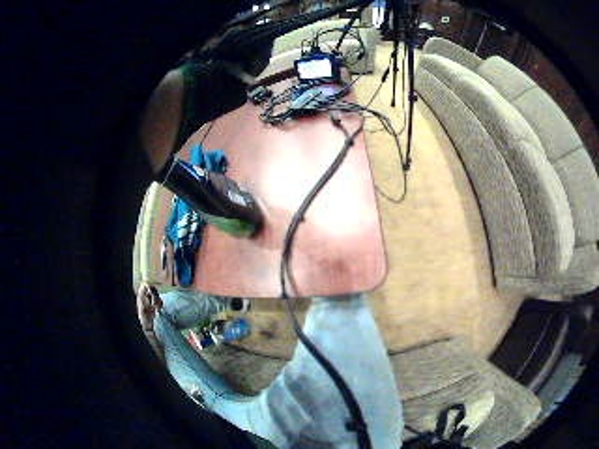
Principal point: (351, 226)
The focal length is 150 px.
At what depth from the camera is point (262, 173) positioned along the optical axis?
0.792 ft

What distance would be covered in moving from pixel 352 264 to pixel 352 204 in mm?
86

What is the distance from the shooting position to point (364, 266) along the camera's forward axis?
0.207 metres

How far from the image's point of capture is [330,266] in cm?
20.6

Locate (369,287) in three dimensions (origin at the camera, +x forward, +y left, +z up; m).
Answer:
(0.202, -0.025, -0.084)

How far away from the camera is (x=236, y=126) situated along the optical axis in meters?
0.277

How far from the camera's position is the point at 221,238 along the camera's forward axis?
21.4 centimetres

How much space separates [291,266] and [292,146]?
217 millimetres

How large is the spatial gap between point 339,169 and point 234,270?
24.9 cm

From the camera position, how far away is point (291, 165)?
24.4 centimetres

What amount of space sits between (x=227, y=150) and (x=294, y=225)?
285 mm

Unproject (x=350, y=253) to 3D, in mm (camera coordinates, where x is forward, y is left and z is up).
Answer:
(210, 0, -37)

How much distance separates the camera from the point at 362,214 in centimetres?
22.2

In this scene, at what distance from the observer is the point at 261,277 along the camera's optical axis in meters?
0.205

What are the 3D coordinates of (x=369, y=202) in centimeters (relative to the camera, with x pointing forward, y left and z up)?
(22.8, -2.8, 3.5)

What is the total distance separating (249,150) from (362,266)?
1.050ft

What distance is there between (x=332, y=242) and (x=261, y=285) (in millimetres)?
135

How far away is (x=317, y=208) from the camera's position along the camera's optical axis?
0.733 feet
